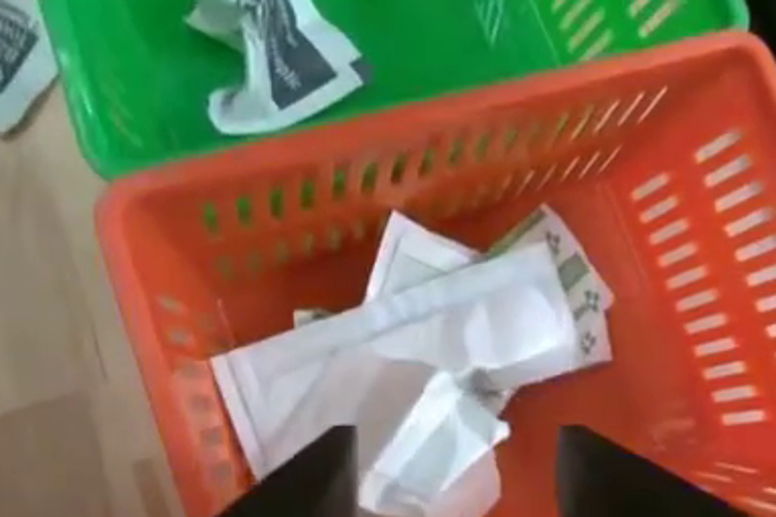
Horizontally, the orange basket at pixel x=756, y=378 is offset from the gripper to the right.
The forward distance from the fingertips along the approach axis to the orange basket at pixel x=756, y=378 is 65 mm.
